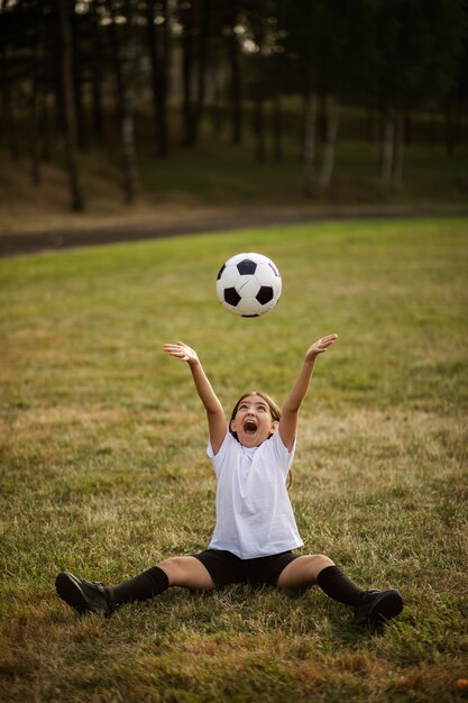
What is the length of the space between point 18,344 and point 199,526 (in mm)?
5763

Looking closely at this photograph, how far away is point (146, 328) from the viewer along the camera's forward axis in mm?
10258

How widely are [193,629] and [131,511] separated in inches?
55.9

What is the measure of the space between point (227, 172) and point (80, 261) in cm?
2530

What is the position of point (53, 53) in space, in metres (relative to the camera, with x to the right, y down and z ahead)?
(-8.72, -14.37, 35.19)

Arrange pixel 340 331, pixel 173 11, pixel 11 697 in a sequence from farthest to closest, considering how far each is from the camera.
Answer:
pixel 173 11 → pixel 340 331 → pixel 11 697

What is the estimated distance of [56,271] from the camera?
1603 centimetres

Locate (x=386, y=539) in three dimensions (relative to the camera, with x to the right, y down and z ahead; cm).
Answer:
(85, 104, 405)

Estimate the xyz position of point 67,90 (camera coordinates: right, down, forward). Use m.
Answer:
(-5.87, -9.23, 25.80)

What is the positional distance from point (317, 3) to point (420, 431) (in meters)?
35.5

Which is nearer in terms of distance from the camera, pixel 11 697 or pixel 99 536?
pixel 11 697

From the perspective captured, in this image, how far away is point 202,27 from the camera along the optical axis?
43812mm

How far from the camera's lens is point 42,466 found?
17.4ft

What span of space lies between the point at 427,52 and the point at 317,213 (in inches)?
486

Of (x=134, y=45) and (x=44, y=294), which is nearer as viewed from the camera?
(x=44, y=294)

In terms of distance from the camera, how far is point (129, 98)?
30703 mm

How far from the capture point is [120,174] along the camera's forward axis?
37.2 meters

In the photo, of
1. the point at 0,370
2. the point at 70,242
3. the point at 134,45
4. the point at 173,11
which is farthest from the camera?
the point at 173,11

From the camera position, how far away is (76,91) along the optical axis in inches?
1558

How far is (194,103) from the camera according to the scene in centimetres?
5594

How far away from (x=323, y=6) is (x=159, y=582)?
38334 millimetres

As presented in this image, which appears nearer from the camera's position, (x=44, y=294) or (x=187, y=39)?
(x=44, y=294)

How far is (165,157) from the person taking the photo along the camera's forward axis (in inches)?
1706
